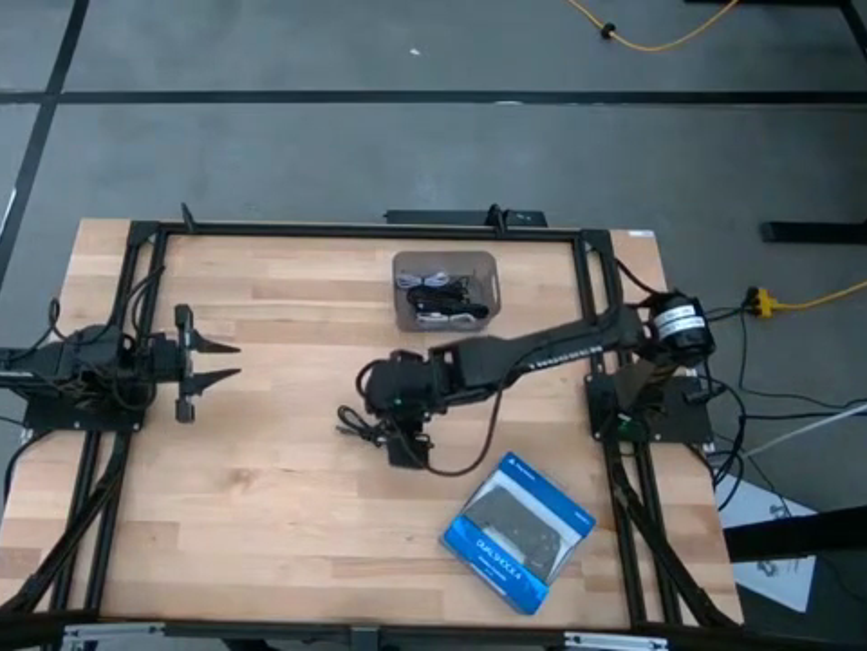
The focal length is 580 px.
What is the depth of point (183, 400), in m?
0.86
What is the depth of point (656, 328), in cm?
70.7
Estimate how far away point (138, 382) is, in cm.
87.6
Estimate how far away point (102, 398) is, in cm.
91.9
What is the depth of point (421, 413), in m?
0.83
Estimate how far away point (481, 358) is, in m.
0.73
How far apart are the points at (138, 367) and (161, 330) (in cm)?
7.9
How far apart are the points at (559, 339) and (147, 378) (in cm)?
58.6
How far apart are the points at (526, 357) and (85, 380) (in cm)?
61.8
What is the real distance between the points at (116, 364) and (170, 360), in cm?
7.6
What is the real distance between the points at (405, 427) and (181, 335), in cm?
37.7
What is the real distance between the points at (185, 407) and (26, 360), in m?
0.26
